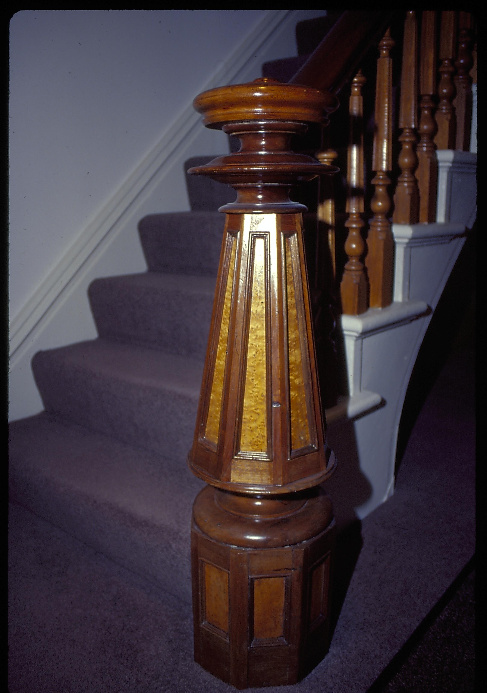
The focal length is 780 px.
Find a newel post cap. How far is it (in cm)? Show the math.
Location: (263, 103)
Endpoints: (193, 104), (338, 102)
Size in pixels = √((338 − 193)² + (104 − 102)²) = 145 px
Actual size ≈ 25.7 cm
Distance = focal length × actual size / size in pixels = 780 × 25.7 / 145 = 138.2 cm
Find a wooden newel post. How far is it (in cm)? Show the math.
Location: (263, 407)
Endpoints: (258, 685), (267, 78)
Size in pixels = √((267 − 258)² + (685 − 78)²) = 607 px
Actual size ≈ 116.4 cm
Distance = focal length × actual size / size in pixels = 780 × 116.4 / 607 = 149.6 cm
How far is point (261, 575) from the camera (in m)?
1.522
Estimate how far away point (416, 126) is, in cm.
200.2
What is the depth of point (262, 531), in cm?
151.8
